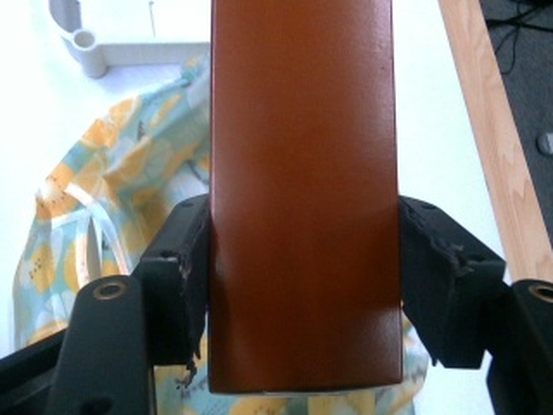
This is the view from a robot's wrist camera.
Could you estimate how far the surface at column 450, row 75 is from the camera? Estimated at 37.6 cm.
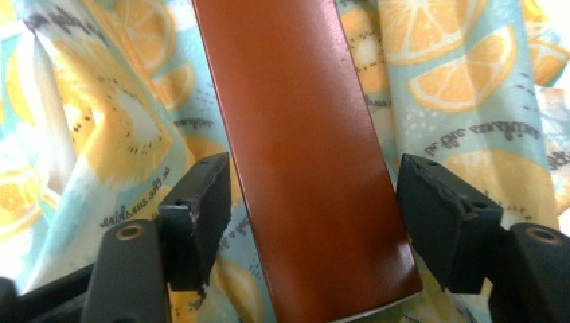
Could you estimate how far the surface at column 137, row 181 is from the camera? Estimated at 9.1 cm.
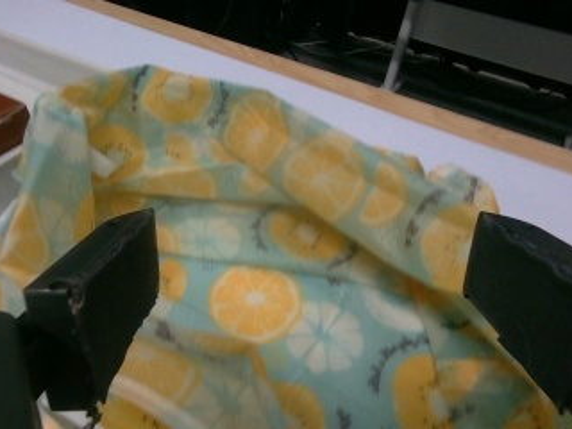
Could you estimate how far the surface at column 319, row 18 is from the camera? Estimated at 203.7 cm.
